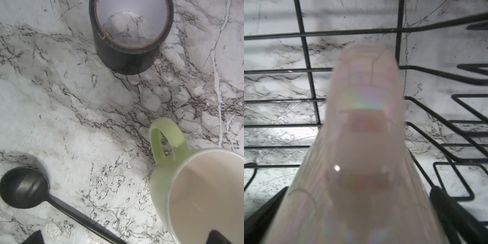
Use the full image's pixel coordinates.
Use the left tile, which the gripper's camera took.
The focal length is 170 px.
(1) Relative distance to fingertips: is the black spoon near (25, 187) or the black tape roll near (130, 30) closer? Tell me briefly.
Solution: The black spoon is nearest.
